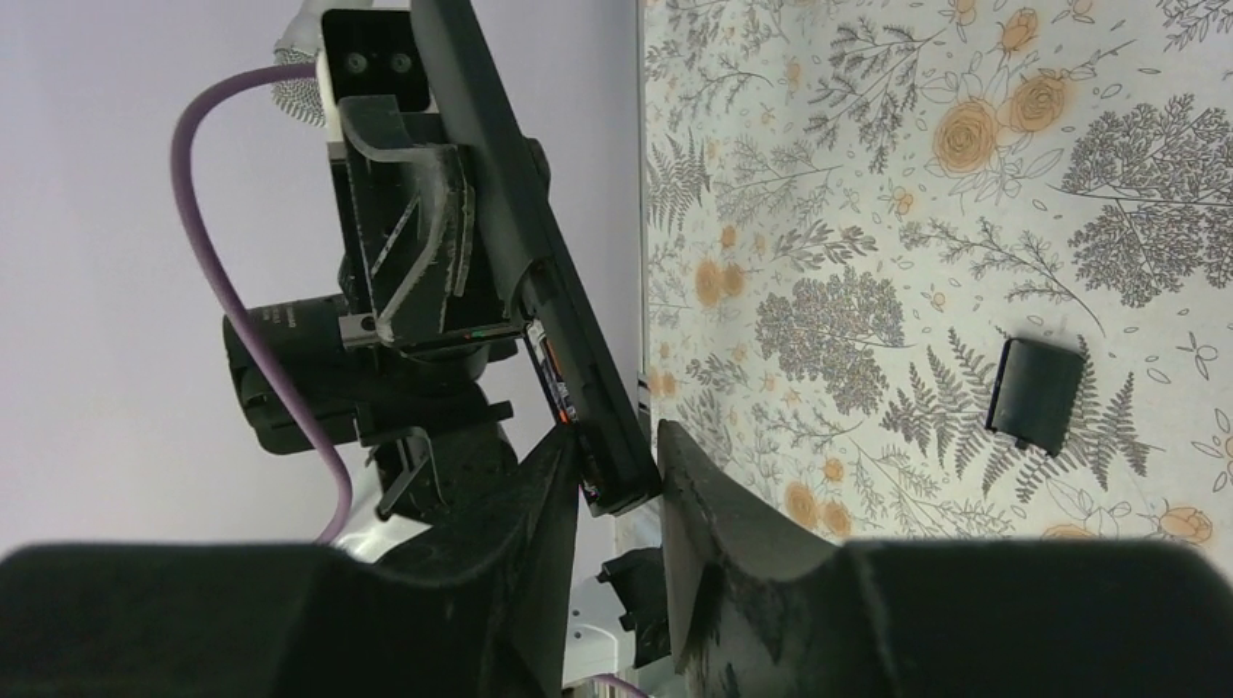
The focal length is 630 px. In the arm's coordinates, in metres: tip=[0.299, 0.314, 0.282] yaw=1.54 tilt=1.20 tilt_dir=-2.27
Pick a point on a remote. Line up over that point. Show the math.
Remote: pixel (500, 218)
Where the gripper would land: (1208, 321)
Gap right in the picture: about -0.020 m
Gap up in the picture: about 0.049 m
Picture right, in the arm's axes = (cos(yaw), sin(yaw)) = (cos(1.54), sin(1.54)) = (0.031, 1.000)
Picture up, in the arm's axes = (-sin(yaw), cos(yaw)) = (-1.000, 0.031)
Move = gap right * picture right + gap up * picture up = -0.020 * (0.031, 1.000) + 0.049 * (-1.000, 0.031) = (-0.050, -0.018) m
New position = tip + move = (0.299, 0.314) + (-0.050, -0.018) = (0.249, 0.296) m
Length of the move = sqrt((-0.050)^2 + (-0.018)^2) = 0.053 m
Lined up before moving (within 0.02 m)? 0.053 >= 0.02, so no
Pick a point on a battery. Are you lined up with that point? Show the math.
Battery: pixel (557, 381)
Where the gripper would land: (1208, 321)
Gap right in the picture: about 0.003 m
Gap up in the picture: about 0.015 m, ignoring height (the point only appears below the landing spot because of the viewpoint)
Picture right, in the arm's axes = (cos(yaw), sin(yaw)) = (cos(1.54), sin(1.54)) = (0.031, 1.000)
Picture up, in the arm's axes = (-sin(yaw), cos(yaw)) = (-1.000, 0.031)
Move = gap right * picture right + gap up * picture up = 0.003 * (0.031, 1.000) + 0.015 * (-1.000, 0.031) = (-0.015, 0.003) m
New position = tip + move = (0.299, 0.314) + (-0.015, 0.003) = (0.284, 0.317) m
Length of the move = sqrt((-0.015)^2 + 0.003^2) = 0.015 m
Lined up (within 0.02 m)? 0.015 < 0.02, so yes
